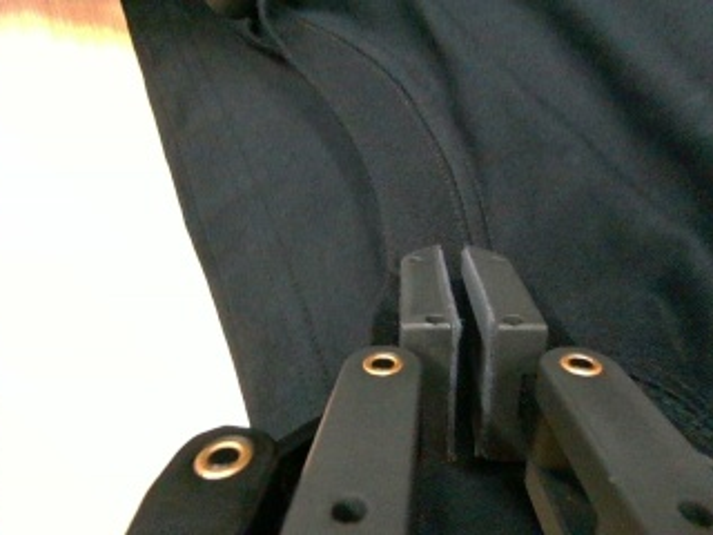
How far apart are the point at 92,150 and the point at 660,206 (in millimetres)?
205

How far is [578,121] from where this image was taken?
0.138 m

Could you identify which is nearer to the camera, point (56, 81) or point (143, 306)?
point (143, 306)

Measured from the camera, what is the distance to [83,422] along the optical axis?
0.152 m

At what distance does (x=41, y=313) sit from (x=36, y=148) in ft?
0.260

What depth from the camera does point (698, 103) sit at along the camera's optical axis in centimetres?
12.0

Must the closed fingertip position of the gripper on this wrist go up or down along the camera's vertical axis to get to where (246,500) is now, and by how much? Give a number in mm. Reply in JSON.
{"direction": "down", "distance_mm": 18}

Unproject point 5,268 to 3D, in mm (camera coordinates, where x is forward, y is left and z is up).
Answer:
(185, 125, 0)

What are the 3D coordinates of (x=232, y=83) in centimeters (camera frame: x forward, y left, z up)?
(19.3, 4.7, 7.1)

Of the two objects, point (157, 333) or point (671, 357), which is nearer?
point (671, 357)

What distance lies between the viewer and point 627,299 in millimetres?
103

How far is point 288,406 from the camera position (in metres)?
0.108

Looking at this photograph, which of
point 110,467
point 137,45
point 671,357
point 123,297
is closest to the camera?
point 671,357

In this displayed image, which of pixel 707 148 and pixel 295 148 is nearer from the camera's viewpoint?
pixel 707 148

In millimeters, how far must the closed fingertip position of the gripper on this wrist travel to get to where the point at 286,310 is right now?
41

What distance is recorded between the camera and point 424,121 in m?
0.158

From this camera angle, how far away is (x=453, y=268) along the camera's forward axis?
115 millimetres

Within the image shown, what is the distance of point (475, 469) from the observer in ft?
0.282

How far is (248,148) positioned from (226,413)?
0.298 ft

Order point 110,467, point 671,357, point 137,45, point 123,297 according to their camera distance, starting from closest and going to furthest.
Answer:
1. point 671,357
2. point 110,467
3. point 123,297
4. point 137,45

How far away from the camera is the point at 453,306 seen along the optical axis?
8.1cm

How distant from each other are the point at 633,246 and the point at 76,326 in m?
0.169

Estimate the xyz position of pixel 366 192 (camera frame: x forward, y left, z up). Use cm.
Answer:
(14.9, -0.3, 2.3)

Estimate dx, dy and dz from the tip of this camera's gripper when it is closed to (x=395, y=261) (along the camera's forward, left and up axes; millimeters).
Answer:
(13, 9, 8)

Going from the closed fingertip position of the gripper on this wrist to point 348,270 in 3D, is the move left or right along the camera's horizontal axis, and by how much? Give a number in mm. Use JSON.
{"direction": "left", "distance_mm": 21}

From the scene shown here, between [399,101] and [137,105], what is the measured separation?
11.5cm
